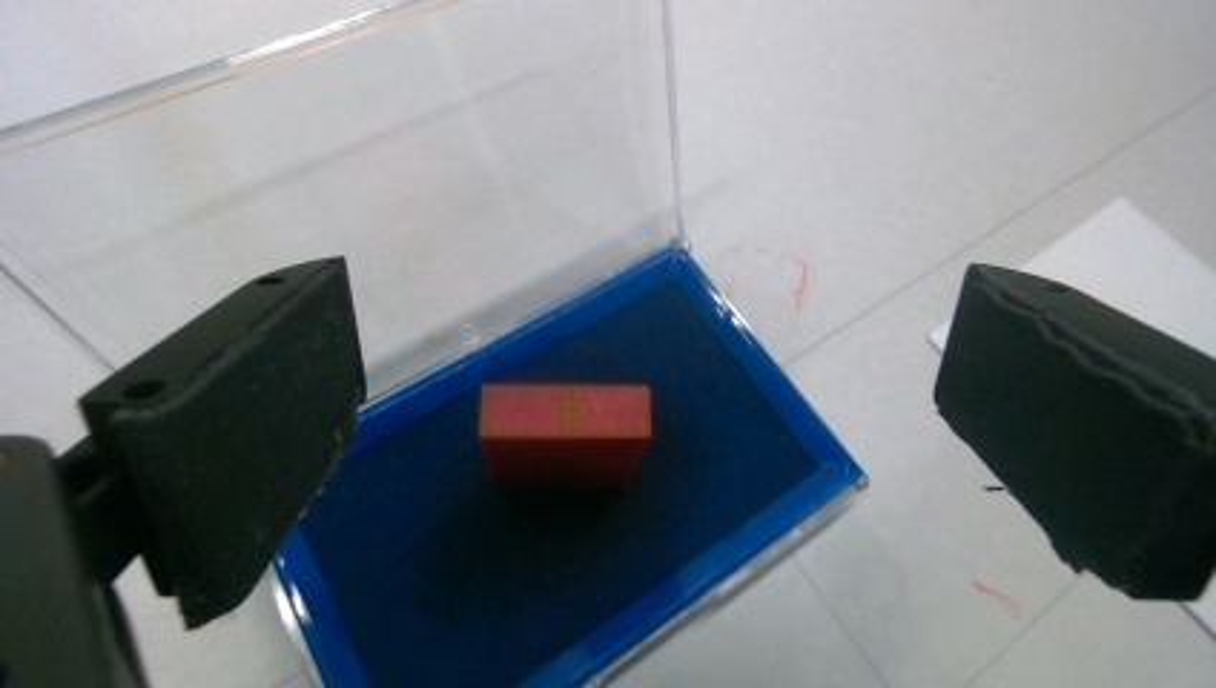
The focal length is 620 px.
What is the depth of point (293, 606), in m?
0.137
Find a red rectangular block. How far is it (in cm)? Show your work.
Pixel: (566, 428)
Edges: (480, 435), (652, 435)
Apparent size = 652 - 480 = 172 px
Physical size ≈ 3.4 cm
Distance from the camera = focal length · physical size / apparent size = 620 · 3.4 / 172 = 12.3 cm
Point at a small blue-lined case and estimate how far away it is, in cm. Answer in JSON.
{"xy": [603, 560], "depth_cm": 14.6}
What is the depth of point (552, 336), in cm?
16.9
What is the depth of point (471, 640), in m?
0.136
